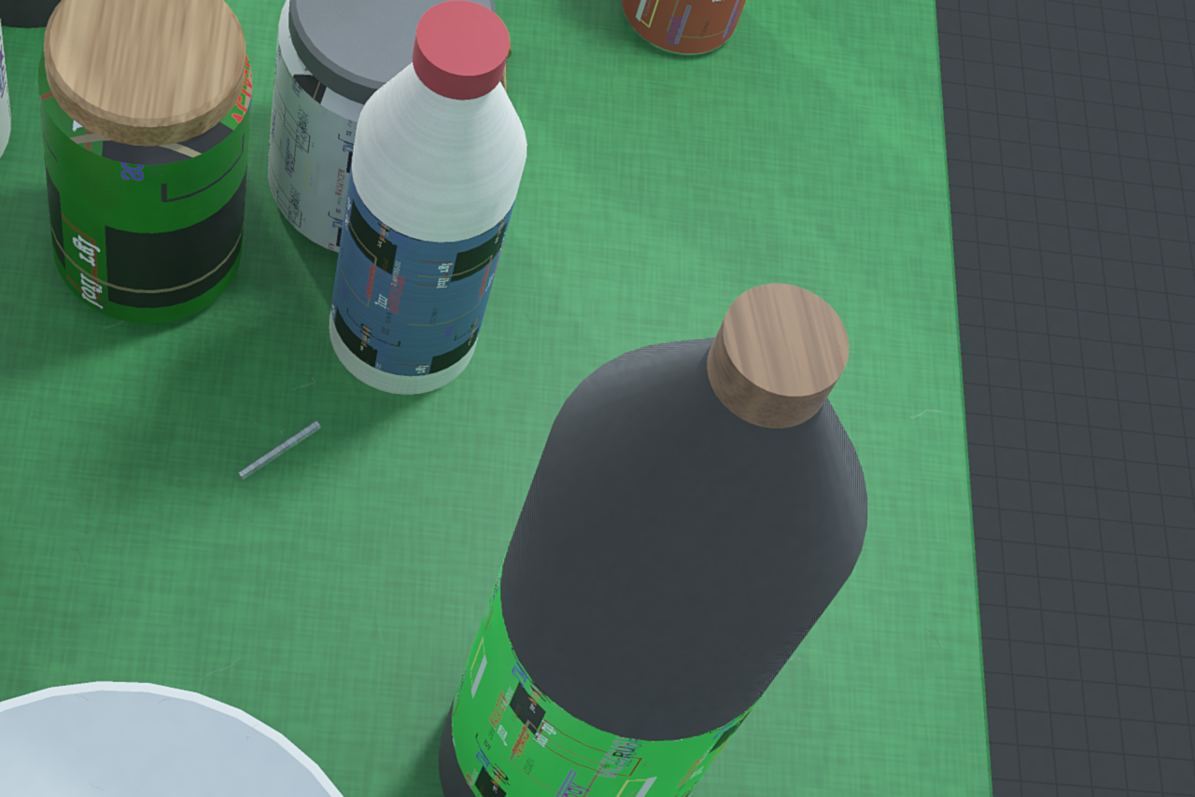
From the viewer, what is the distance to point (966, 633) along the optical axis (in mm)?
794

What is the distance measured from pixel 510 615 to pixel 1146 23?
1.81m

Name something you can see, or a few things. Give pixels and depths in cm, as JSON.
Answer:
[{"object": "bottle", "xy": [664, 561], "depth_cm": 50.5}, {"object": "jar", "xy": [146, 152], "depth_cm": 69.1}]

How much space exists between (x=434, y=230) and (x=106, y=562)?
176mm

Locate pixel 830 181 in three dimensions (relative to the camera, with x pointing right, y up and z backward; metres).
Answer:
(0.101, 0.094, -0.886)

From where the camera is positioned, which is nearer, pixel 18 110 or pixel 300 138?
pixel 300 138

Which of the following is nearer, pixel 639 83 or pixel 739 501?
pixel 739 501

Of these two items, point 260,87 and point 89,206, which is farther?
point 260,87

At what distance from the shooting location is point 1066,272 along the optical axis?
2039 millimetres

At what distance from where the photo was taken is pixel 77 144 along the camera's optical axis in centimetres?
69.1

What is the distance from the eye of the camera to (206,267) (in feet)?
2.52

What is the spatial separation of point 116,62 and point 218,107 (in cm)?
3.7

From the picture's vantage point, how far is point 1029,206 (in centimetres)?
207.0

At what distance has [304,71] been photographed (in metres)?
0.74

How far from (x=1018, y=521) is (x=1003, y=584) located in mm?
69

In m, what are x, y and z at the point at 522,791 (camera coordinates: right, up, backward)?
(-0.024, -0.125, -0.650)

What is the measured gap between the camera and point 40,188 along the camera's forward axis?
2.662 feet

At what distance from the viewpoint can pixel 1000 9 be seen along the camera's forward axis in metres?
2.19
